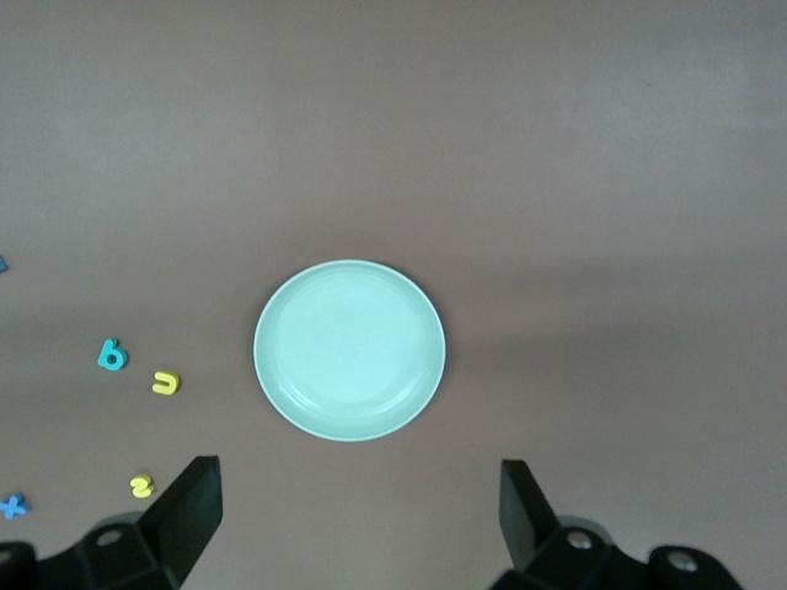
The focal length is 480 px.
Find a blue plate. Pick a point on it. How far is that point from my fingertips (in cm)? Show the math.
Where the fingertips would meet: at (365, 470), depth ≈ 16.4 cm
Blue plate: at (348, 337), depth ≈ 51.4 cm
Ahead = object depth - fingertip depth = 51.4 - 16.4 = 35.0 cm
Right of the fingertips ≈ -4.1 cm
Down from the fingertips ≈ -1.6 cm
Total distance = sqrt(ahead^2 + right^2 + down^2) = sqrt(35.0^2 + (-4.1)^2 + (-1.6)^2) = 35.3 cm
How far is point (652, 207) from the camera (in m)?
0.50
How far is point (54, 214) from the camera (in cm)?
47.9
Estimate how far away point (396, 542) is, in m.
0.58
